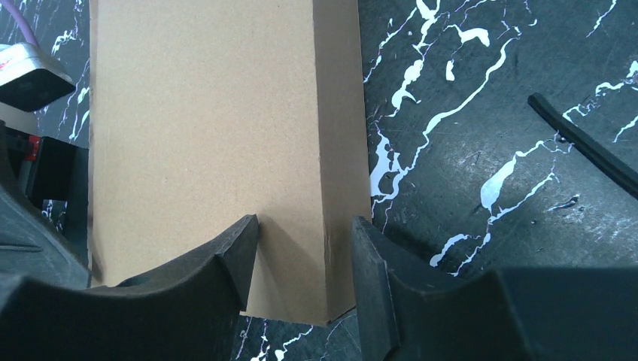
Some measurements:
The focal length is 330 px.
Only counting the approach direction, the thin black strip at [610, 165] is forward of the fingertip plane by 0.8 cm.
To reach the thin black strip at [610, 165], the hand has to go right.
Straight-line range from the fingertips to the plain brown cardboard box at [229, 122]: 6.2 cm.
